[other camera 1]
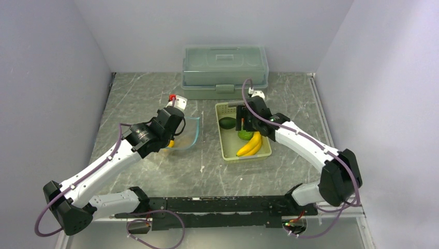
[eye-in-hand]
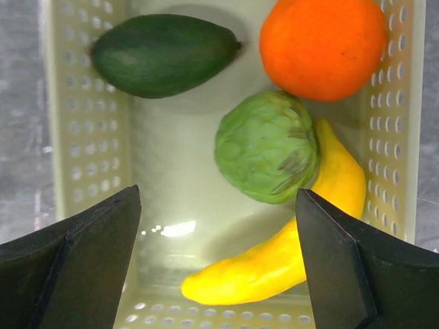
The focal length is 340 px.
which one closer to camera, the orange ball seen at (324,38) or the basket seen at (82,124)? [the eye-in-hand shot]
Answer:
The orange ball
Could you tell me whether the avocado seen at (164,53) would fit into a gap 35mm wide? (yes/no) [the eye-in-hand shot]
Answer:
No
